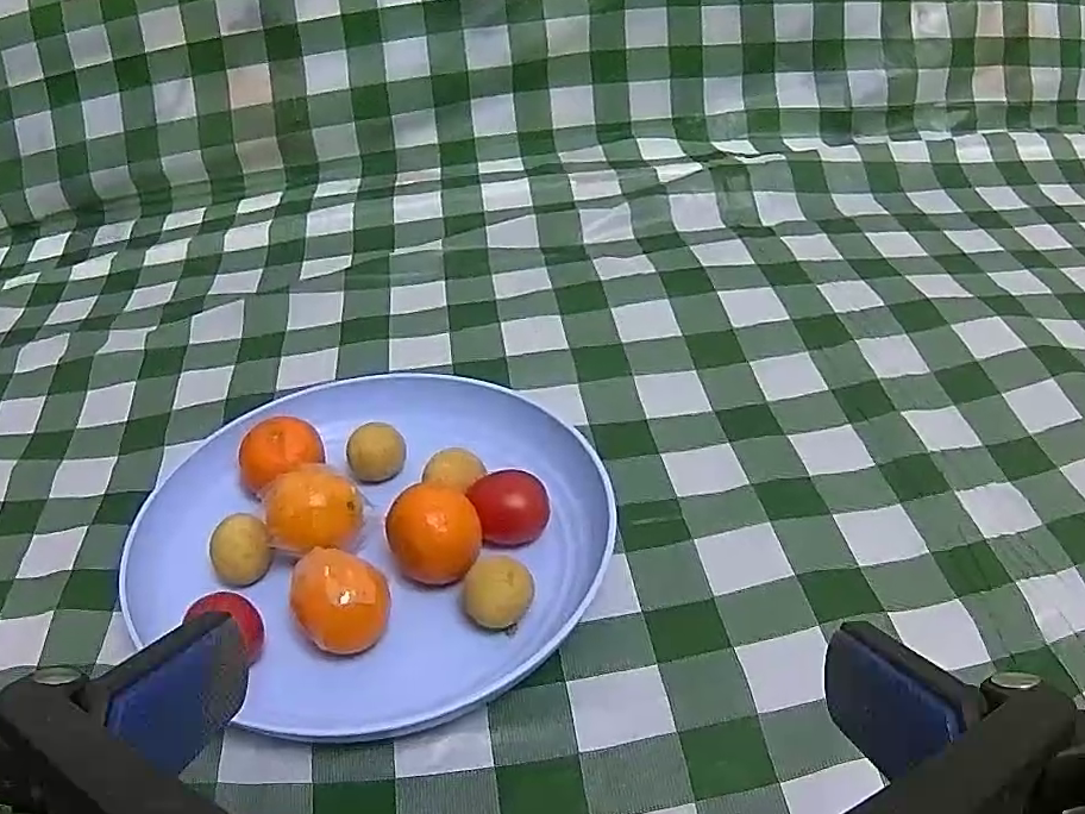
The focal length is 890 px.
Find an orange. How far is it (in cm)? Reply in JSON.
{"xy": [337, 596], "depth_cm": 30.0}
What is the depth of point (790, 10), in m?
0.633
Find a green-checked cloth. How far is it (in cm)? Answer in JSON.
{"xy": [766, 64], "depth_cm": 65.4}
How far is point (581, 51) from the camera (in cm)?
64.1
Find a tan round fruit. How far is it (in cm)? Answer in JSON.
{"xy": [456, 468], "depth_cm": 36.2}
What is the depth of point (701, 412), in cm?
42.2
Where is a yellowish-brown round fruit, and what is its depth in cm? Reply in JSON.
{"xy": [495, 592], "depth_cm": 31.3}
